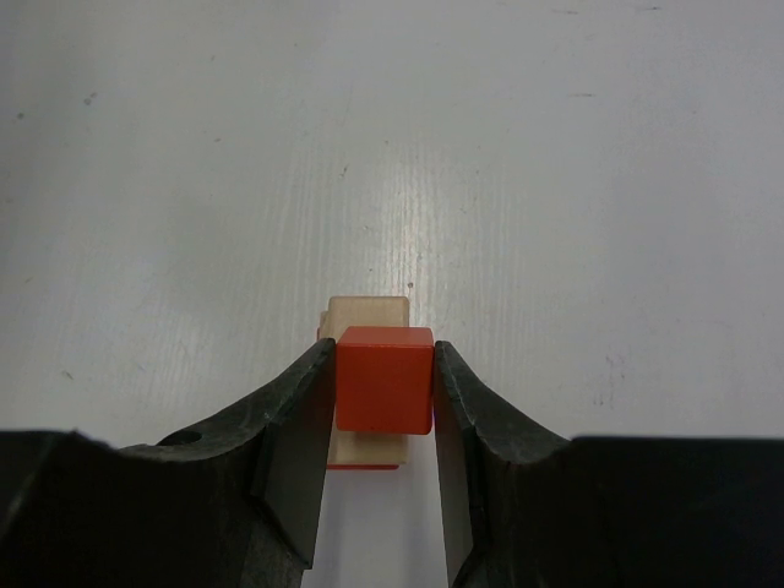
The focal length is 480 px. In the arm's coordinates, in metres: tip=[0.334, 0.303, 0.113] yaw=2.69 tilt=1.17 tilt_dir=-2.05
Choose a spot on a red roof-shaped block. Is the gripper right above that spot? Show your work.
Red roof-shaped block: at (386, 377)
Going straight down, the gripper lands at: (384, 352)
Offset right in the picture ~ 0.002 m
Offset up in the picture ~ -0.008 m
Picture right, in the arm's axes = (cos(yaw), sin(yaw)) = (cos(2.69), sin(2.69)) = (-0.900, 0.436)
Picture up, in the arm's axes = (-sin(yaw), cos(yaw)) = (-0.436, -0.900)
Move = offset right * picture right + offset up * picture up = 0.002 * (-0.900, 0.436) + (-0.008) * (-0.436, -0.900) = (0.002, 0.008) m
Goal = tip + move = (0.334, 0.303) + (0.002, 0.008) = (0.336, 0.311) m
Length of the move = sqrt(0.002**2 + 0.008**2) = 0.008 m
Lined up (within 0.02 m)? 0.008 < 0.02, so yes
